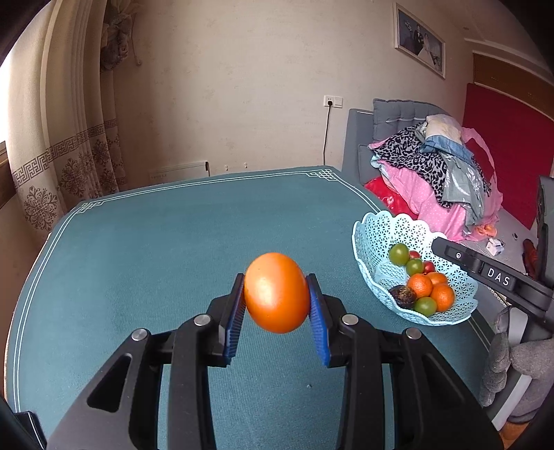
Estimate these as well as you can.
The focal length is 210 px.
Input: Using depth, how far is the orange tomato at (276,285) from the light blue lattice basket at (380,230)? Reply in plain English.
Output: roughly 27.5 centimeters
Input: How about the orange tomato at (276,285), does it exceed 5 centimeters across?
Output: No.
Input: Estimate the camera's range to the orange tomato at (276,285). Reply in plain English.
Output: 9.9 centimeters from the camera.
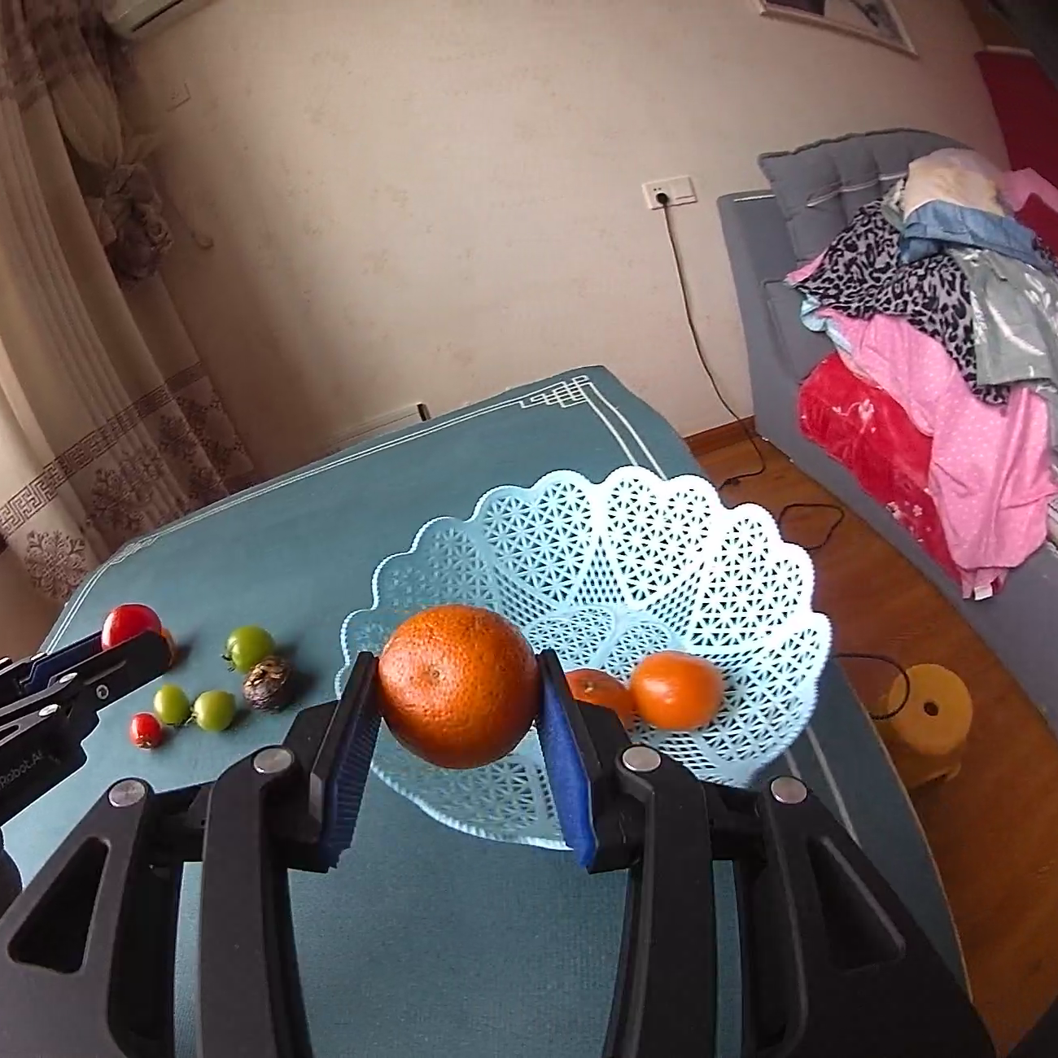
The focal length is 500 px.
Input: Using depth, how far is the pale blue lattice basket at (617,570) from the orange at (459,674)? Reply in plain English.
Output: roughly 19.8 centimeters
Input: How about the orange at (459,674), does it exceed 2 centimeters across?
Output: Yes.
Input: Estimate the camera's range to the orange at (459,674). Reply in plain English.
Output: 10.1 centimeters from the camera.
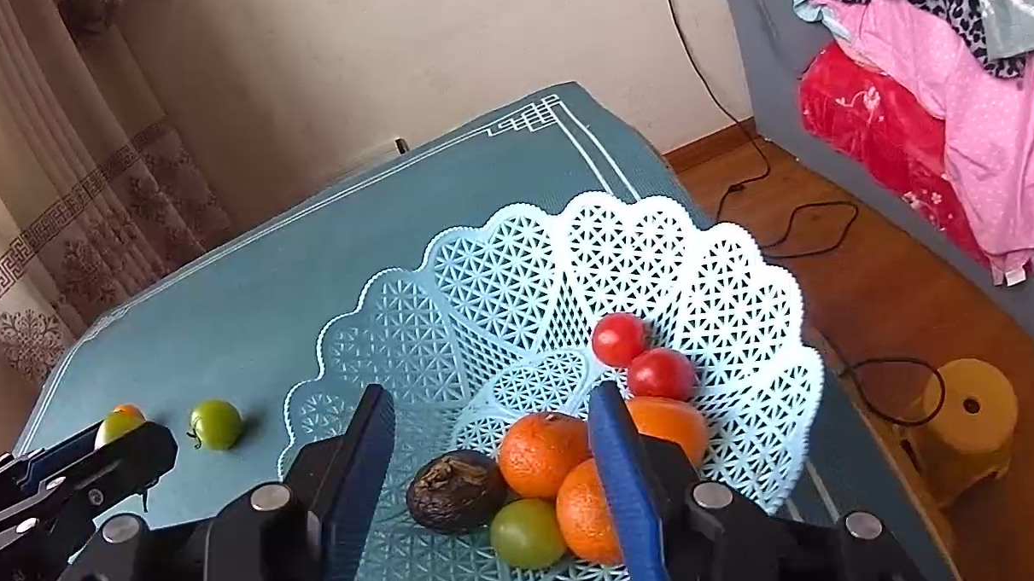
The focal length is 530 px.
Input: Using depth, how far is the orange fruit at (546,444) from the light blue lattice basket at (475,339)? Reply in plain English.
Output: roughly 10.1 centimeters
Input: How about the tomato at (622,336), does it exceed 1.4 centimeters across?
Output: Yes.
Input: Estimate the camera's range to the orange fruit at (546,444). Reply in plain English.
Output: 18.4 centimeters from the camera.
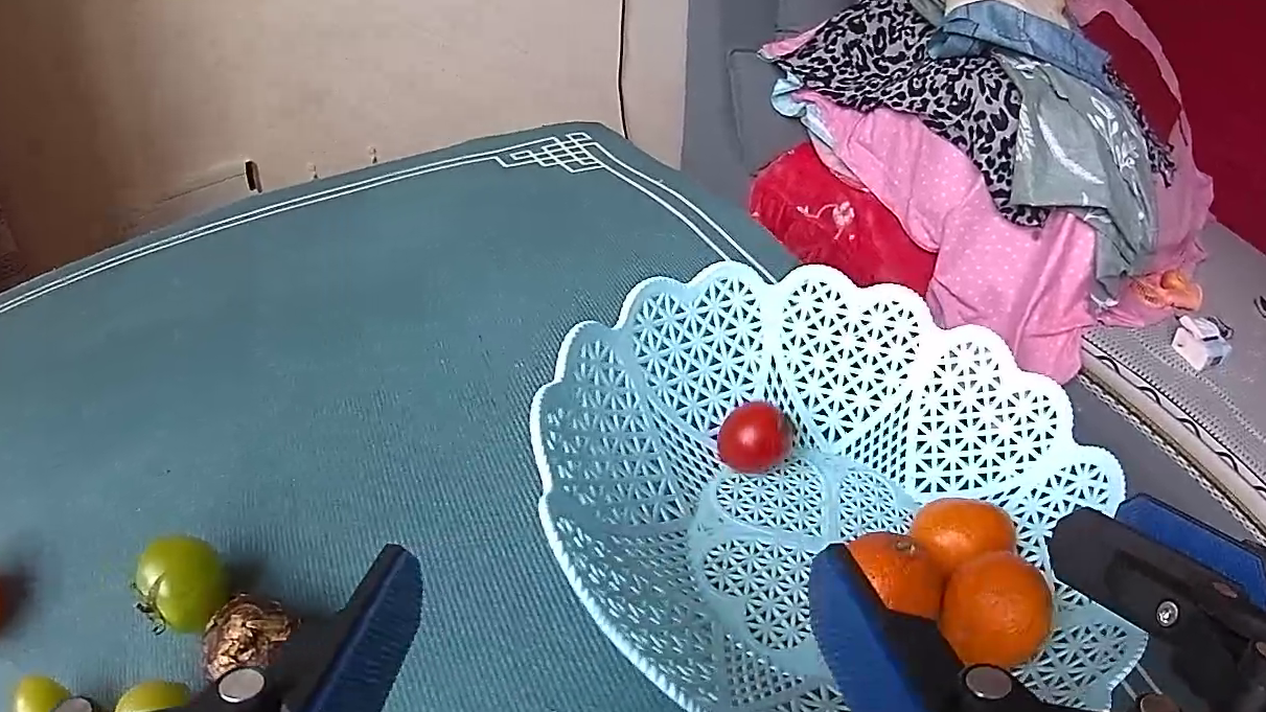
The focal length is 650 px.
Input: Using depth, how far is the red tomato at (753,437) from the orange at (996,602)? Reply in plain English.
Output: roughly 10.5 centimeters
Input: How about the red tomato at (753,437), does it exceed 4.9 centimeters across?
Output: No.
Input: Estimate the camera's range to the red tomato at (753,437). Reply in plain English.
Output: 23.0 centimeters from the camera.
